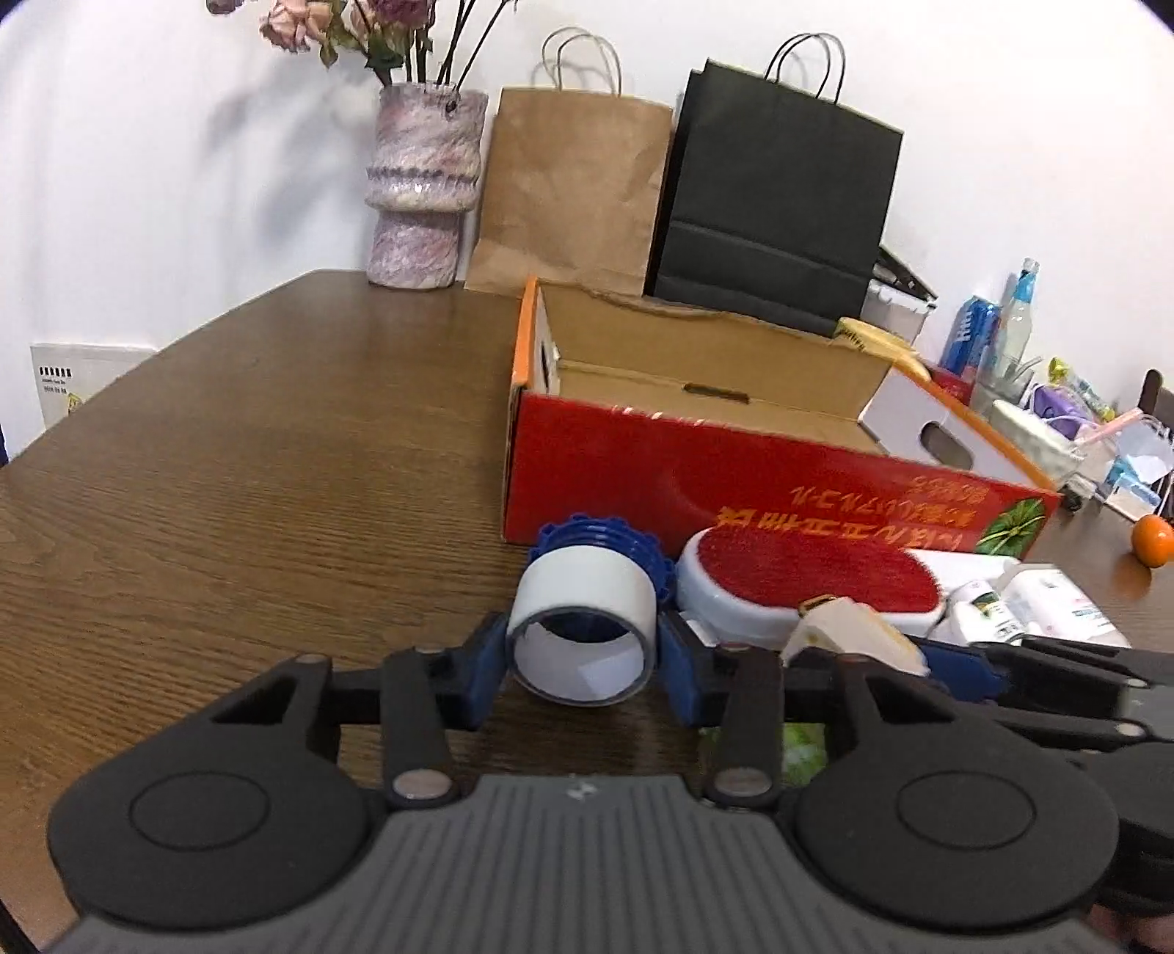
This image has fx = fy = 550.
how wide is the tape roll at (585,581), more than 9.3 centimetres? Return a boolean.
False
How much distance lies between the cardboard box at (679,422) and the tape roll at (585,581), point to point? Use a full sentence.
Measured point to point, the cardboard box at (679,422) and the tape roll at (585,581) are 8.9 centimetres apart.
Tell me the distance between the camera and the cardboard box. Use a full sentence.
In camera coordinates, the cardboard box has a depth of 20.6 centimetres.
